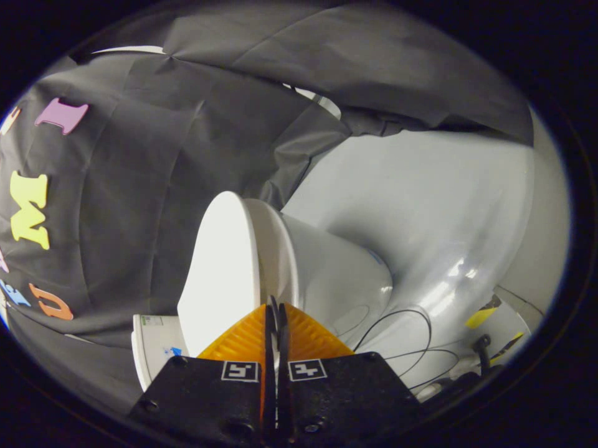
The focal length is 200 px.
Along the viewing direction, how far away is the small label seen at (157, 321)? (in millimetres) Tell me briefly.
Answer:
The small label seen at (157, 321) lies at roughly 421 mm from the camera.
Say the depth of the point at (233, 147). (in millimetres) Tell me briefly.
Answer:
The z-distance from the camera to the point at (233, 147) is 852 mm.
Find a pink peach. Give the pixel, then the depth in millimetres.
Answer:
This photo doesn't show any pink peach.
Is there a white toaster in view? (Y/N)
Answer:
N
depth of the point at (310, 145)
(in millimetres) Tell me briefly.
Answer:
The z-distance from the camera to the point at (310, 145) is 882 mm.
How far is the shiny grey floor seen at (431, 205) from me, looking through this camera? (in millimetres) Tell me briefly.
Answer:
Along the camera's viewing axis, the shiny grey floor seen at (431, 205) is 480 mm out.
